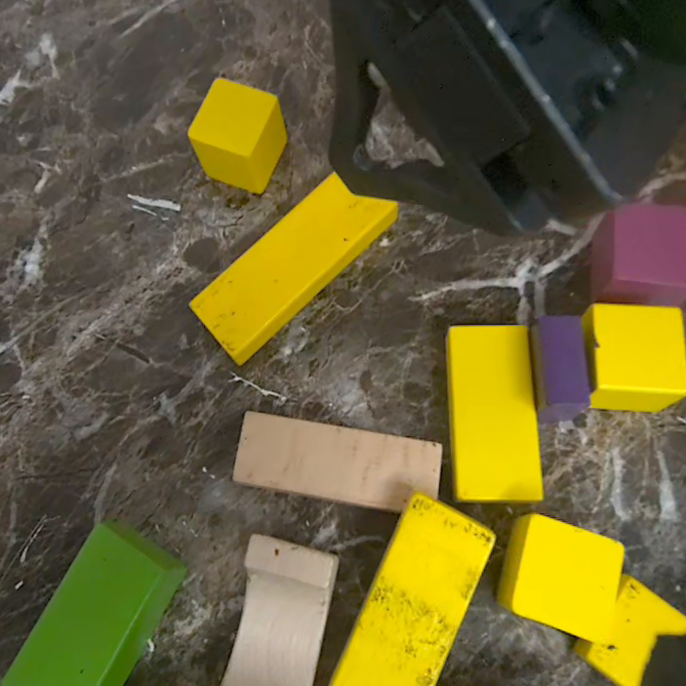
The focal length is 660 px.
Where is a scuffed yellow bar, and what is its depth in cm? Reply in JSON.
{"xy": [394, 651], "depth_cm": 21.2}
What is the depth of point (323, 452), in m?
0.24
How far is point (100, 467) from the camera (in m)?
0.26
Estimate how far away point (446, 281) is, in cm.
27.4
